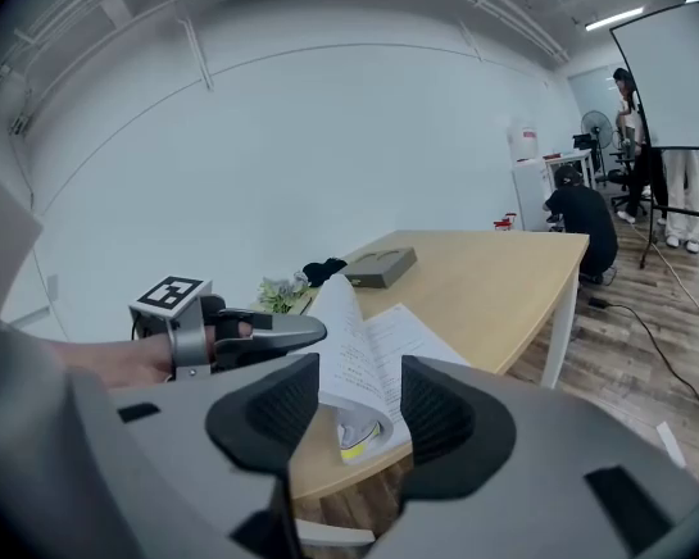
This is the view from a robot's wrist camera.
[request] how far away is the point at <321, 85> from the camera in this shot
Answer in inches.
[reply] Estimated at 34.6 in.
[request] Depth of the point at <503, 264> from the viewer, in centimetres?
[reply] The depth is 38.1 cm.
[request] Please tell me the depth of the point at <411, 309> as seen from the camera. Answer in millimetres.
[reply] 406 mm, roughly.
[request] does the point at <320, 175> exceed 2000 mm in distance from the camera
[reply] no
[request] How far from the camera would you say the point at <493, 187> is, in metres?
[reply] 1.439 m, roughly.
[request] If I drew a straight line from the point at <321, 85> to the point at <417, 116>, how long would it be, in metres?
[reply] Just about 0.723 m.
